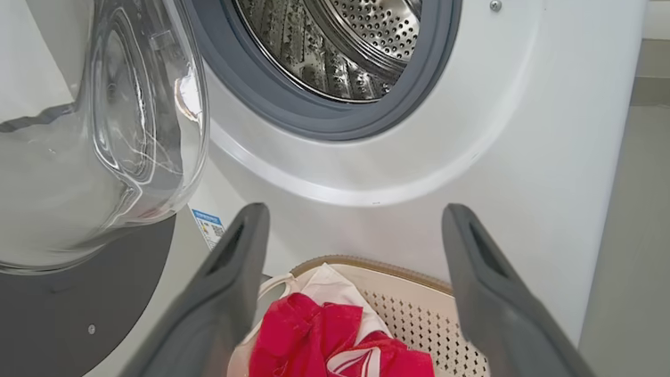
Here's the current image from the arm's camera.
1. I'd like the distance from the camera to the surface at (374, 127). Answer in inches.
18.5
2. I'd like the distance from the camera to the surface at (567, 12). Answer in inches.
11.8
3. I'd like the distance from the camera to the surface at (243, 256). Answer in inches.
3.5
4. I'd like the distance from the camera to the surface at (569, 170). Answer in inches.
14.4
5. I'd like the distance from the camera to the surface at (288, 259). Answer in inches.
26.9
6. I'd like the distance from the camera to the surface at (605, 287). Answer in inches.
25.0
